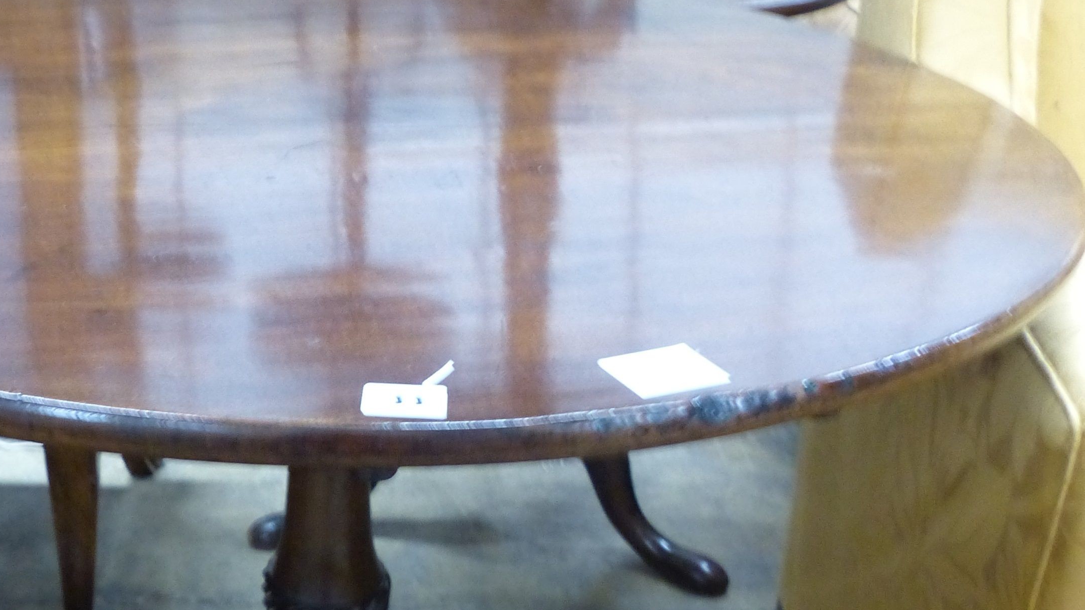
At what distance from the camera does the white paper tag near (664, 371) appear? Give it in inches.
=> 45.3 in.
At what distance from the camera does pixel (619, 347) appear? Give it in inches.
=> 46.1 in.
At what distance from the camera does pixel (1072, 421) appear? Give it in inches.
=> 51.8 in.
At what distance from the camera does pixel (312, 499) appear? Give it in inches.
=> 61.5 in.
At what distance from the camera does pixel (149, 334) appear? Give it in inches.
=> 46.4 in.
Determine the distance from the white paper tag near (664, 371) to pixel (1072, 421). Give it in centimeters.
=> 31.0 cm.
